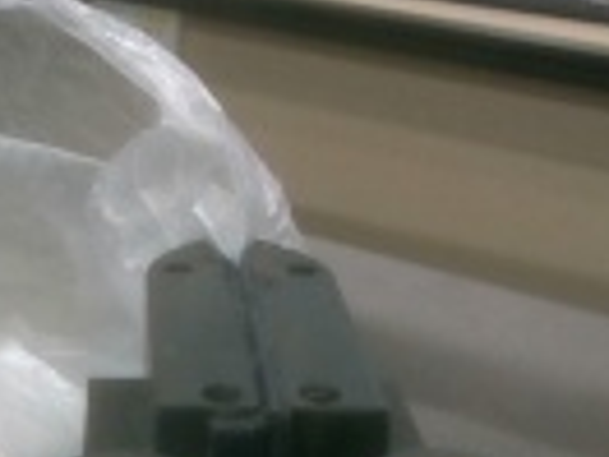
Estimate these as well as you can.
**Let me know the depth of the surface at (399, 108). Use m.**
Estimated at 1.720 m.

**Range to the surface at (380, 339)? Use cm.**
It's about 228.7 cm away.

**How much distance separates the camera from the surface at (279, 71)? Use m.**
Roughly 1.760 m.

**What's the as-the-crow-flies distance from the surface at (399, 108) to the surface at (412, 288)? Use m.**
The distance is about 0.920 m.

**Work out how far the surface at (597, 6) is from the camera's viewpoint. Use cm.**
About 179.8 cm from the camera.

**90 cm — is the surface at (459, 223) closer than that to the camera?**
No.

